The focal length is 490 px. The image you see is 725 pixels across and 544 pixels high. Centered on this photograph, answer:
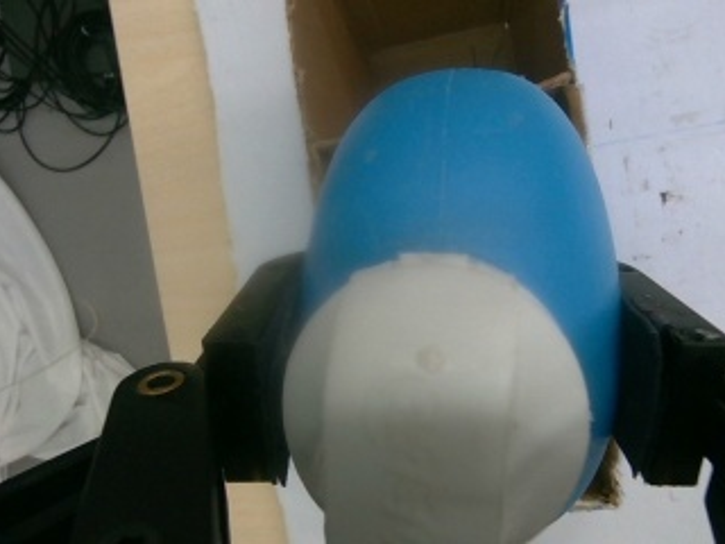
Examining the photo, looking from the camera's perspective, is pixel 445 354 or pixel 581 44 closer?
pixel 445 354

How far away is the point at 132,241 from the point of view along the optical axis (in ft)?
3.60

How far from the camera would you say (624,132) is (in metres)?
0.30

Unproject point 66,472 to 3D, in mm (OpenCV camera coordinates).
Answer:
(-40, 27, 69)

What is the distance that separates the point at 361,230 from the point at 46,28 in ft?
4.21

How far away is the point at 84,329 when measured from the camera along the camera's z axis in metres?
1.13

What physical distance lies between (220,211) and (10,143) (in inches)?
41.71

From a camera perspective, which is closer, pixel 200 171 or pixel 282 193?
pixel 282 193

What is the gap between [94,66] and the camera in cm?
106.1

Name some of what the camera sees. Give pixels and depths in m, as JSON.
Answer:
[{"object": "blue bottle", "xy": [470, 227], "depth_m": 0.073}]

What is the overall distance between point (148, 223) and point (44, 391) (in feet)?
2.98

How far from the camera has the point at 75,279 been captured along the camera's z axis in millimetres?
1133

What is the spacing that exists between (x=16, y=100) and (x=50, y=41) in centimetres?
17.9

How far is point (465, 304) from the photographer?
6.4 cm

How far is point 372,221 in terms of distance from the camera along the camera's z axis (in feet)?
0.26

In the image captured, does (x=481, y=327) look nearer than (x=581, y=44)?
Yes

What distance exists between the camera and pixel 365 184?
82 mm

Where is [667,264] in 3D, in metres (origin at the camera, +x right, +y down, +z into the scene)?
(0.194, -0.005, 0.300)
